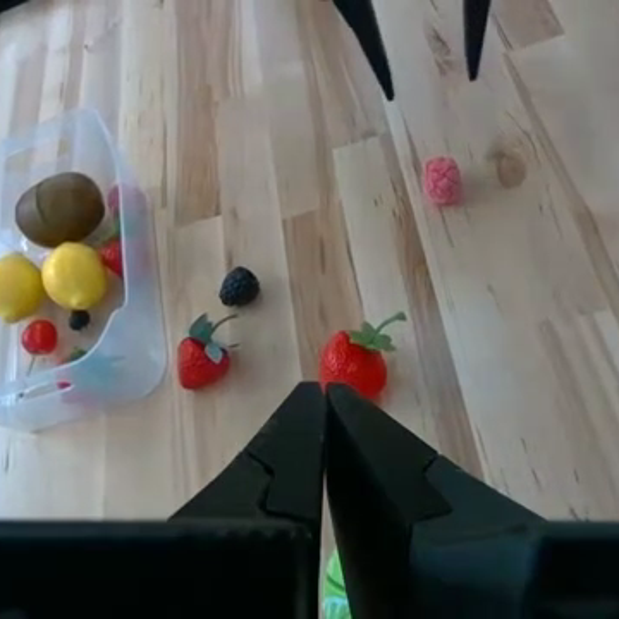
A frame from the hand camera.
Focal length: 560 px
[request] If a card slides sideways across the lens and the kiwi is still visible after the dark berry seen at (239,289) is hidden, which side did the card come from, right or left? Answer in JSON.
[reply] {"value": "right"}
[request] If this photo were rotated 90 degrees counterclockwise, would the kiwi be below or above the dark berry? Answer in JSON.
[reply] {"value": "below"}
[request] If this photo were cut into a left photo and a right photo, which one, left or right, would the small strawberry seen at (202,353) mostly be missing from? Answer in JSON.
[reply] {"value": "right"}
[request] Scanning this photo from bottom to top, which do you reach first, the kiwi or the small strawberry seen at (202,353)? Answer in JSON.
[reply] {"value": "the small strawberry"}
